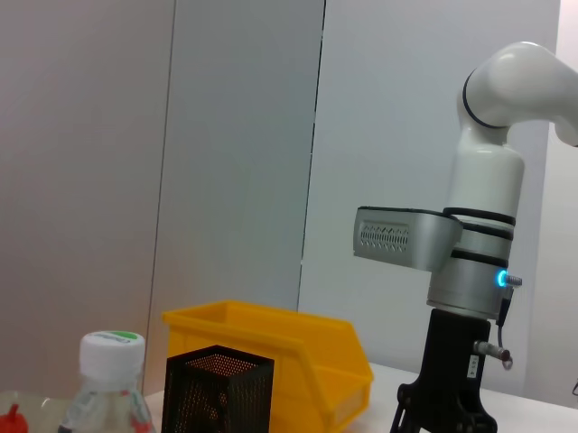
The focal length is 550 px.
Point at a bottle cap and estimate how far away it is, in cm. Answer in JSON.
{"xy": [111, 354], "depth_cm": 27.8}
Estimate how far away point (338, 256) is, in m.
1.012
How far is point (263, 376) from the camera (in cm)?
50.5
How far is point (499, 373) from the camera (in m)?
0.885
